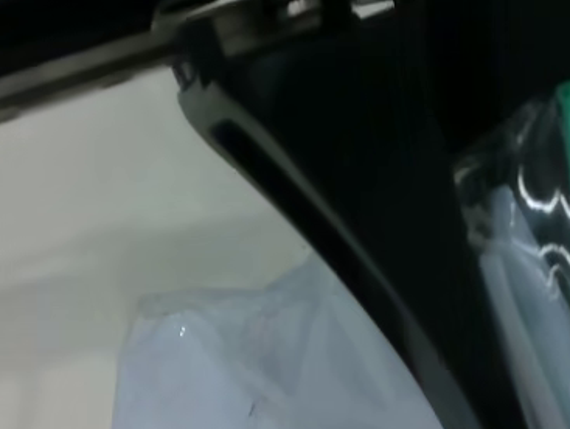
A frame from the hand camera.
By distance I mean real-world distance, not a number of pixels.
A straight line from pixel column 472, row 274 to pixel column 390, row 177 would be 0.7 inches long.
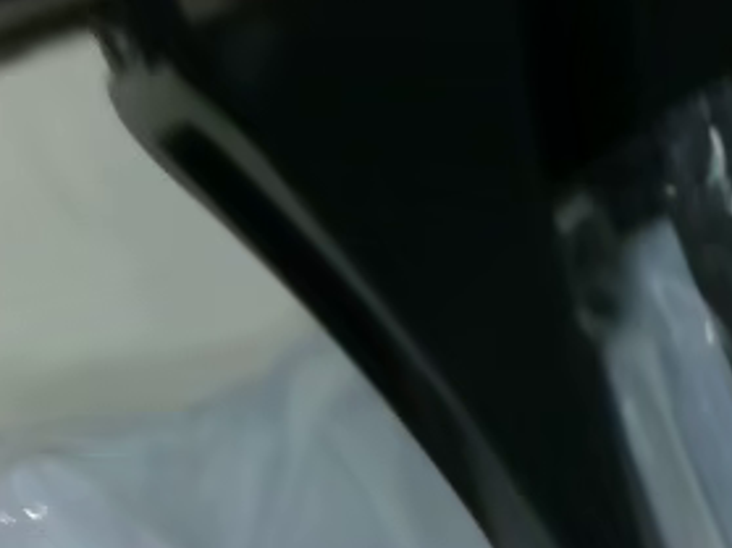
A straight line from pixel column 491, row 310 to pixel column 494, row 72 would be 0.7 inches long.
